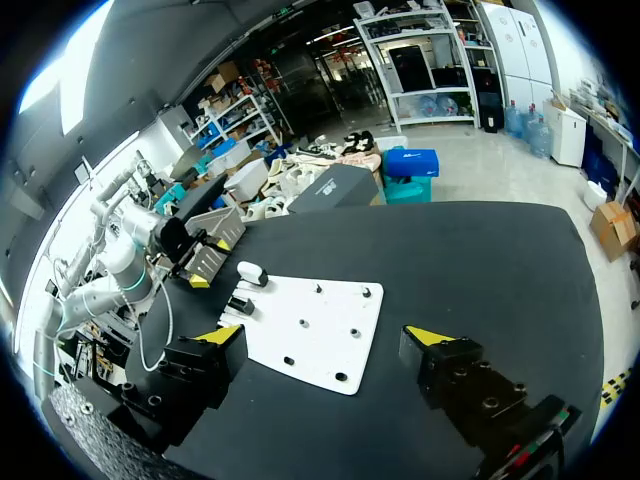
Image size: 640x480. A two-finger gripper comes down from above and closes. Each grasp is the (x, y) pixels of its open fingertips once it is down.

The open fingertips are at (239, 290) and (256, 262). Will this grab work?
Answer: Yes

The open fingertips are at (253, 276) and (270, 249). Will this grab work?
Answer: No

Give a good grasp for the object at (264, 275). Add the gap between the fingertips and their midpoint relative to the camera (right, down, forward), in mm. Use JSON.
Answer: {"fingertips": [[251, 293], [268, 264]], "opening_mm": 67, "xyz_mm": [-119, 50, 376]}

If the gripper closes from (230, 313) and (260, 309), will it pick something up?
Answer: Yes

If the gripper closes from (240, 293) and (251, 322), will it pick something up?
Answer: Yes

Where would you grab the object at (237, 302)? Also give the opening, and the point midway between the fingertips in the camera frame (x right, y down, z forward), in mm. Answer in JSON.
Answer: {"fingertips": [[243, 321], [248, 297]], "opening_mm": 50, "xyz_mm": [-143, 105, 356]}

